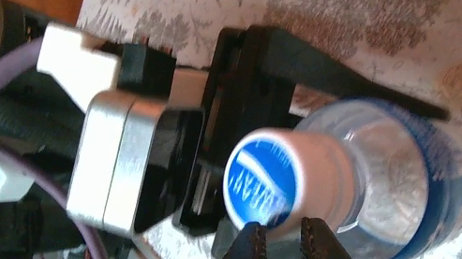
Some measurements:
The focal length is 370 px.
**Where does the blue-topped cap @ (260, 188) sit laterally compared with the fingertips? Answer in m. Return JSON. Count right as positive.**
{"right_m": -0.006}

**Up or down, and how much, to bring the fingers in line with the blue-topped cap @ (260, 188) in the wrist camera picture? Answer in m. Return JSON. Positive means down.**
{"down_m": -0.013}

